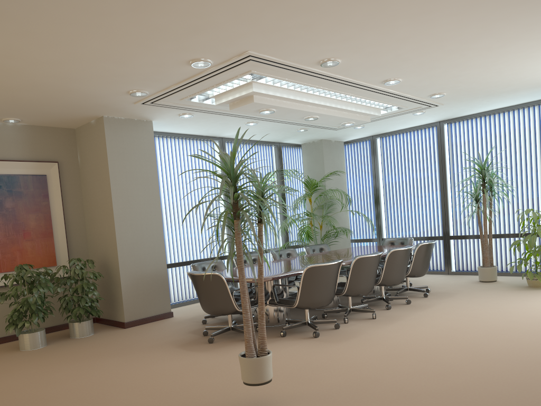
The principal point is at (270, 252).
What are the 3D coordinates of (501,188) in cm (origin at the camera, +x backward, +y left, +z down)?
(-780, -387, -107)

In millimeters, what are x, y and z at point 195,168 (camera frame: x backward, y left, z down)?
(-8680, 1393, -1568)

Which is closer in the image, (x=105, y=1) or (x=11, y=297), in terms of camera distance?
(x=105, y=1)

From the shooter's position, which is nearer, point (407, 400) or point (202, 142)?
point (407, 400)

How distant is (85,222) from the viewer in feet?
23.9

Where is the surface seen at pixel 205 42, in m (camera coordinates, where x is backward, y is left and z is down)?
(-4.22, 0.59, -1.91)

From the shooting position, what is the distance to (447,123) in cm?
909

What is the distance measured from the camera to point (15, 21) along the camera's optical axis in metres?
3.52

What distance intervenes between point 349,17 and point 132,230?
4298 mm

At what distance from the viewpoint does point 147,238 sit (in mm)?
7030

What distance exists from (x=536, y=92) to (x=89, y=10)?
6.79 metres

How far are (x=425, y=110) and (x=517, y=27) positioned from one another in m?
3.56

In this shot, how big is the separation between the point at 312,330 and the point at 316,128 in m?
4.46

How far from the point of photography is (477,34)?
4604mm

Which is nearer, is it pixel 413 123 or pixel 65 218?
pixel 65 218

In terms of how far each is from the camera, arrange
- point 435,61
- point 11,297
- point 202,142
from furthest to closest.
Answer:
point 202,142 > point 11,297 > point 435,61

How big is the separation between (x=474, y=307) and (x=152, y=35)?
5055mm

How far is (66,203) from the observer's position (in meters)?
7.09

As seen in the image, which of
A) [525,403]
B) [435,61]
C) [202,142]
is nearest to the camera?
[525,403]

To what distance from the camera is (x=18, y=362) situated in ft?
17.6

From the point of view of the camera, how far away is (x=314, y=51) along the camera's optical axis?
4683 mm

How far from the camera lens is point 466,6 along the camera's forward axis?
3.92 meters

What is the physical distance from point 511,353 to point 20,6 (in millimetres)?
4861
